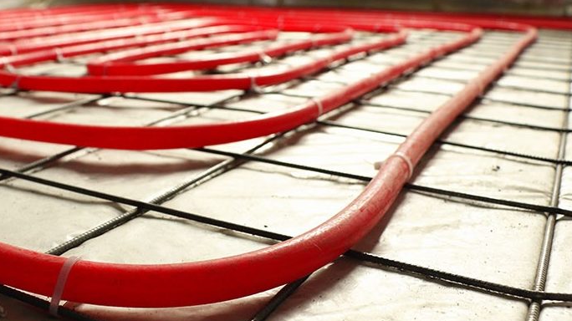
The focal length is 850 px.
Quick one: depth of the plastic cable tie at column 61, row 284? 341 mm
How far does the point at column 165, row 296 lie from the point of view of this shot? 339 mm
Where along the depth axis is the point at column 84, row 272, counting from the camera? 340 mm
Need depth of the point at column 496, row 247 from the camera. 401 mm
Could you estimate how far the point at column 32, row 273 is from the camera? 347 mm
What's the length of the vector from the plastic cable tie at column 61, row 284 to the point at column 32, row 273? 14 mm
